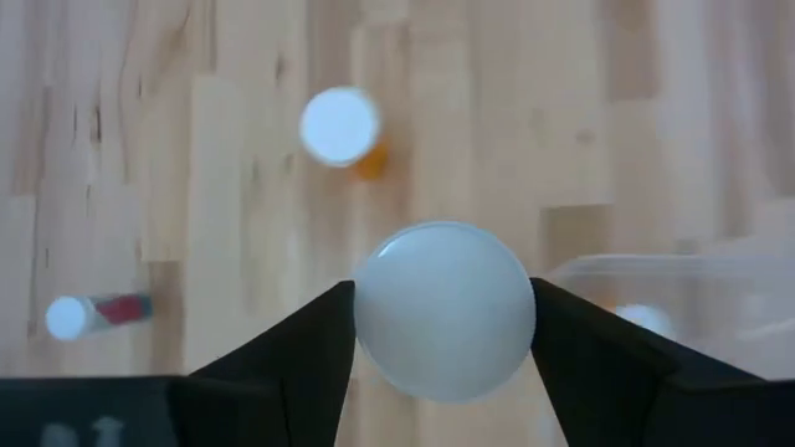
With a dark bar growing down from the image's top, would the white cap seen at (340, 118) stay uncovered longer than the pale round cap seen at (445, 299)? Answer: no
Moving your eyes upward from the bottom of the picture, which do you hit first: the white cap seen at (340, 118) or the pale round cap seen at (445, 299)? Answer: the pale round cap
